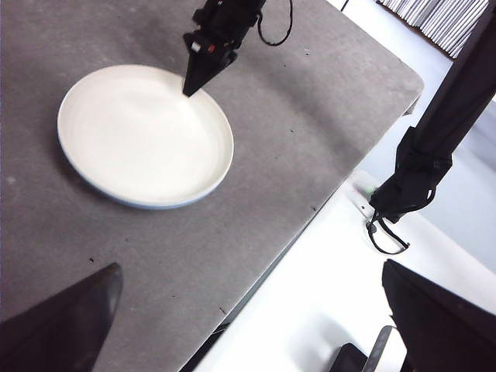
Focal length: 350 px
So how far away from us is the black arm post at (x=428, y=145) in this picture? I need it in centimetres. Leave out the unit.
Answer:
50
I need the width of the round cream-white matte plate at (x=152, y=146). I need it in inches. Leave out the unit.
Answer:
9
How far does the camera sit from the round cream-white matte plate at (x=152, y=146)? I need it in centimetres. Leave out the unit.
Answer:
49
